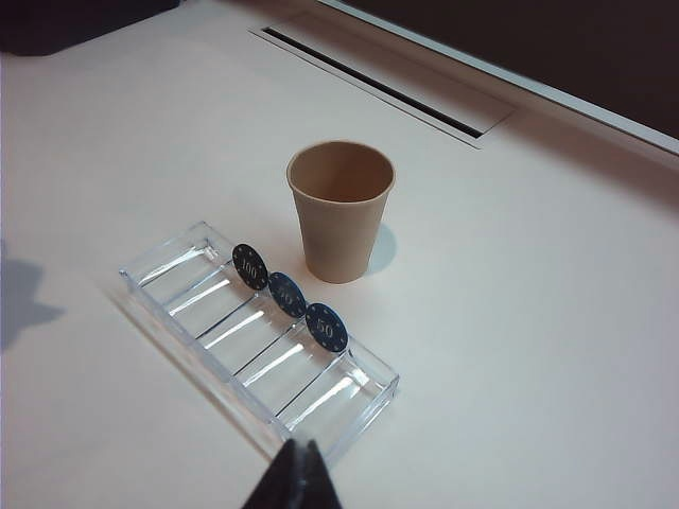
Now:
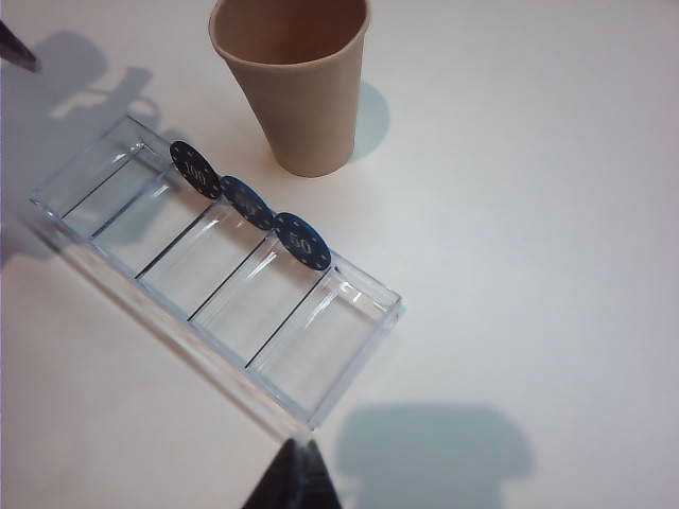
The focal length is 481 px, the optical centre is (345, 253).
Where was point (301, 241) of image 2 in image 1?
[326, 326]
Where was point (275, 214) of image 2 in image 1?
[308, 304]
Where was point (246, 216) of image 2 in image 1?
[282, 306]
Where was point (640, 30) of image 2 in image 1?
[585, 210]
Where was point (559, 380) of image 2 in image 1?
[516, 458]
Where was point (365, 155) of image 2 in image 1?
[376, 272]
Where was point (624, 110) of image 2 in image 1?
[571, 265]
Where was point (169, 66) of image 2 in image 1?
[233, 191]
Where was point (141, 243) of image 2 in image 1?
[197, 317]
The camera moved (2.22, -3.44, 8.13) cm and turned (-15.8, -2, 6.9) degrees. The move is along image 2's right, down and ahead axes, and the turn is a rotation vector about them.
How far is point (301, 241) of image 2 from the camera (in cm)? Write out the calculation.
In image 1: (326, 326)
Lens distortion: small
Corrected for the turn = (326, 326) rotated by (15.8, 2, -6.9) degrees = (344, 194)
Disparity in y = 194 - 241 = -47 px
Pixels from centre = 194 - 253 = -59 px
Depth = (focal length × move down - pixels from centre × move ahead) / disparity = (481 × (-3.44) - (-59) × 8.13) / (-47) = (-1654.64 - (-479.67)) / (-47) = -1174.97 / (-47) = 25.0 cm
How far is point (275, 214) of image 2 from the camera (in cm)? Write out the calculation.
In image 1: (308, 304)
Lens distortion: small
Corrected for the turn = (308, 304) rotated by (15.8, 2, -6.9) degrees = (323, 174)
Disparity in x = 323 - 275 = 48 px
Pixels from centre = 323 - 345 = -22 px
Depth = (focal length × move right - pixels from centre × move ahead) / disparity = (481 × 2.22 - (-22) × 8.13) / 48 = (1067.82 - (-178.86)) / 48 = 1246.68 / 48 = 26.0 cm
